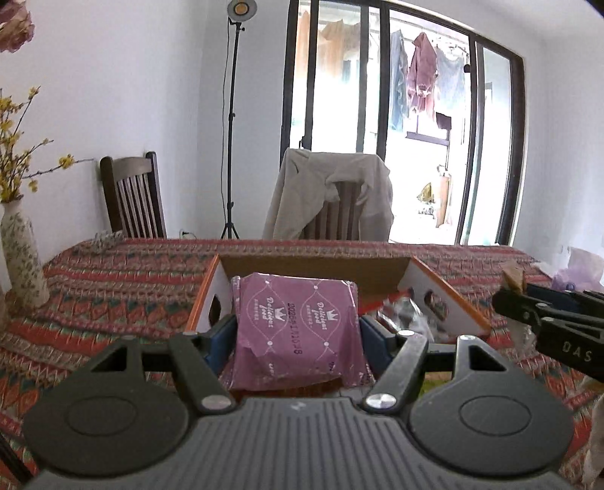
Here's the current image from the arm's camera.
Q: camera to the point at (181,82) distance pls
[cm] Just the number.
A: 125.1
Q: what is distance of the open cardboard box at (313,270) to the camera
[cm] Just the number.
A: 44.3
Q: From the camera's point of view, is the table at (113,271) or the purple snack packet at (298,328) farther away?
A: table
Q: Compute the depth of the point at (433,49) in camera coordinates. [cm] Just the number.
A: 209.1
Q: Does the point at (213,281) fall at a range of less than 50 cm from the camera? Reply YES or NO.
A: YES
